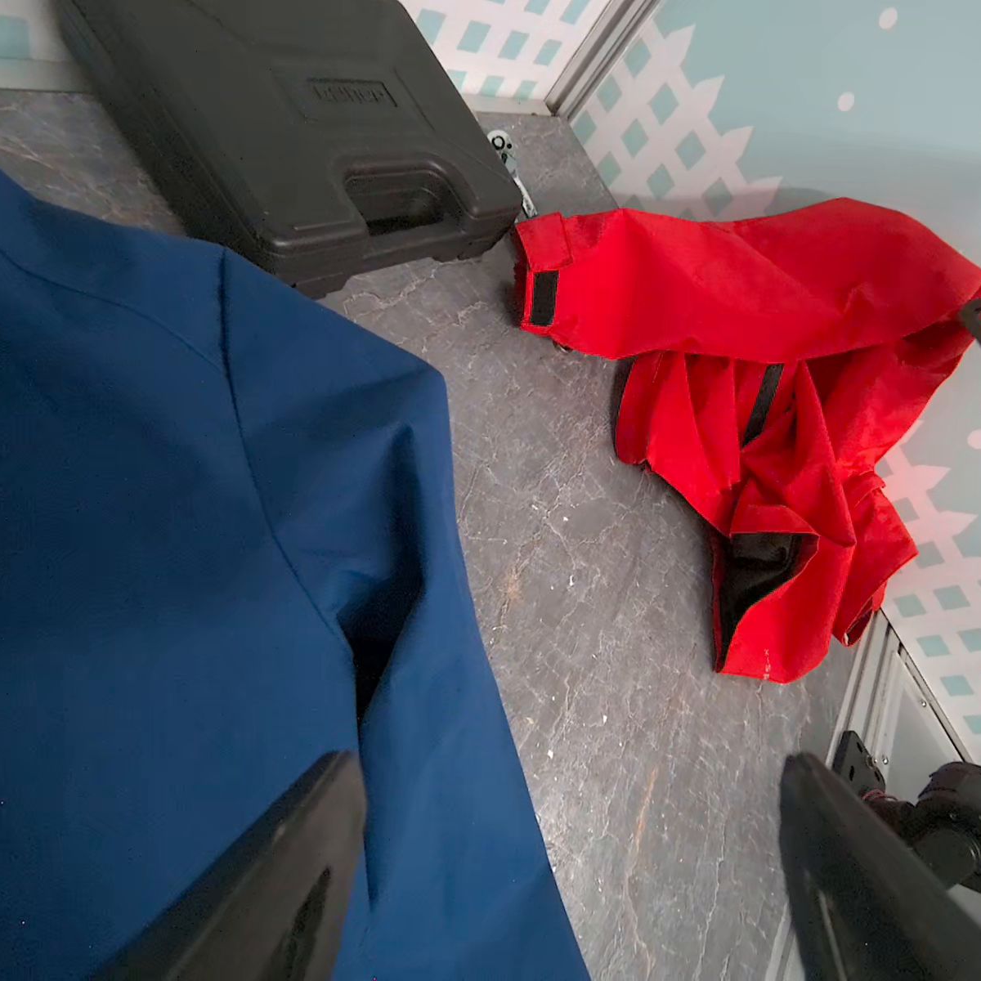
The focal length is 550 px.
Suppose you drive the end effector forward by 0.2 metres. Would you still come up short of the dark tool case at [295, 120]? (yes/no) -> Yes.
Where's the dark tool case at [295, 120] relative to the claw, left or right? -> Left.
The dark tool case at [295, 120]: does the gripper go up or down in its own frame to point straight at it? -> Up.
